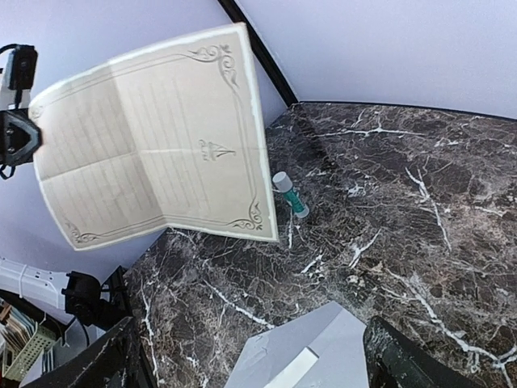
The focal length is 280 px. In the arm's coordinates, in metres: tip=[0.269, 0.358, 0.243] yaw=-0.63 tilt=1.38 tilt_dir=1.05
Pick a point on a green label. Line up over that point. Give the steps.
Green label: pixel (292, 197)
Going straight down, the gripper lands: below the image
Gap right in the image ≈ -0.032 m
Gap up in the image ≈ 0.295 m
Image right, in the arm's axes = (cos(yaw), sin(yaw)) = (cos(-0.63), sin(-0.63)) = (0.808, -0.589)
Image up, in the arm's axes = (-sin(yaw), cos(yaw)) = (0.589, 0.808)
Move = gap right × image right + gap up × image up = -0.032 × (0.808, -0.589) + 0.295 × (0.589, 0.808) = (0.148, 0.257) m
New position = tip + move = (0.269, 0.358) + (0.148, 0.257) = (0.417, 0.615) m
Length of the move = √(0.148² + 0.257²) = 0.297 m
Lined up before moving (within 0.02 m)? 0.297 ≥ 0.02, so no
